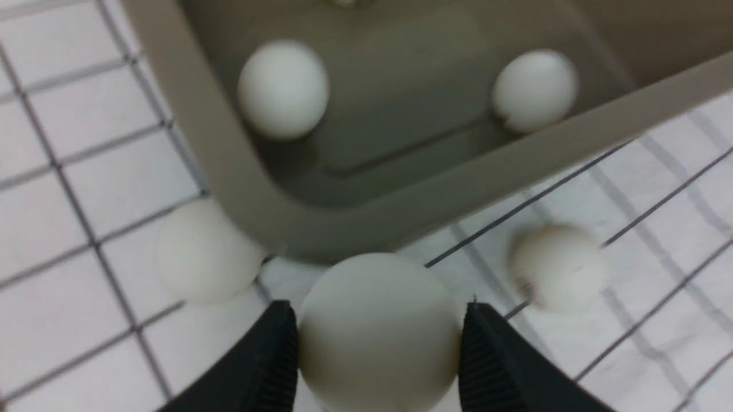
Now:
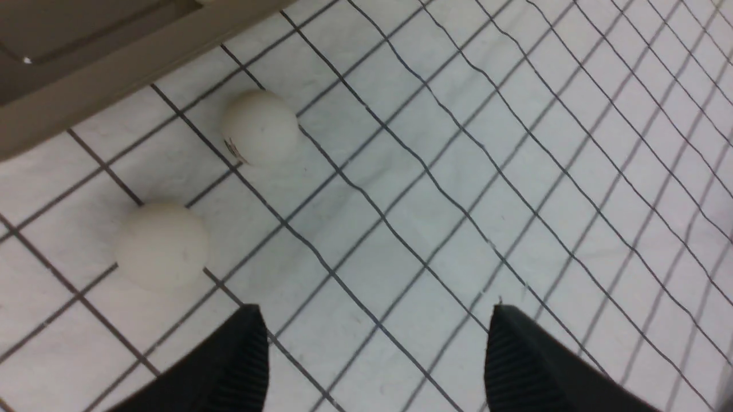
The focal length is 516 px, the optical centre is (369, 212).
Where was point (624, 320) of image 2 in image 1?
out of view
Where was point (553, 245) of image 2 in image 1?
out of view
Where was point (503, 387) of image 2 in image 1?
on the gripper
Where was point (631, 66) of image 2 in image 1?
out of view
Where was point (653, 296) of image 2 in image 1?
out of view
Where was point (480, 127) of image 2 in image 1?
out of view
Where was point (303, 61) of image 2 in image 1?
[594, 199]
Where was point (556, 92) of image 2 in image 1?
out of view
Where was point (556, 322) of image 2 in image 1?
out of view
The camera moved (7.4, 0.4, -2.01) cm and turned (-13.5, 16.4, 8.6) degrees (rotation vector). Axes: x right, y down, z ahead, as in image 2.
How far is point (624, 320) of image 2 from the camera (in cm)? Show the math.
Match in image 1: out of view, so can't triangulate
Depth by eye ≈ 37.1 cm
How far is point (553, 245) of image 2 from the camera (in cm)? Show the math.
Match in image 1: out of view, so can't triangulate
Depth by eye ≈ 36.5 cm
